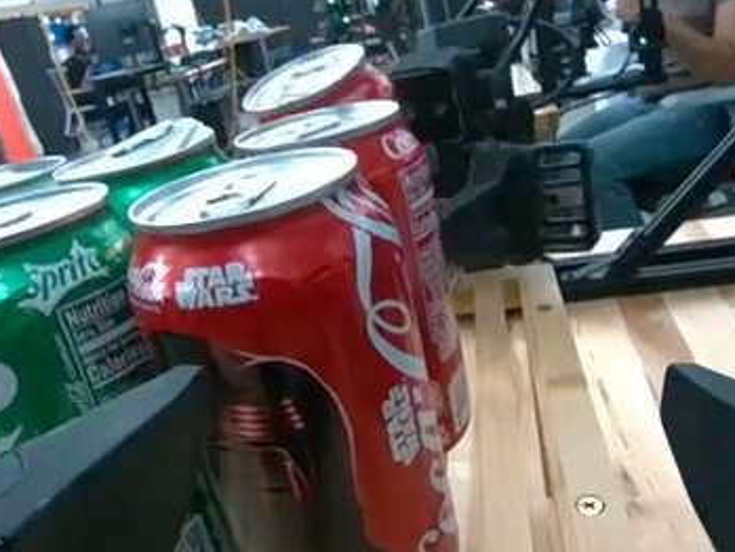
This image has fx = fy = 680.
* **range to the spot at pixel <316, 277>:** 13.8 centimeters
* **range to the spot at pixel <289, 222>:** 13.8 centimeters
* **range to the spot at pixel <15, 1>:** 509.6 centimeters
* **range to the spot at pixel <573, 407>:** 26.0 centimeters
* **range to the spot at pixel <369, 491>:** 15.4 centimeters
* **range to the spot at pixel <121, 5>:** 531.4 centimeters
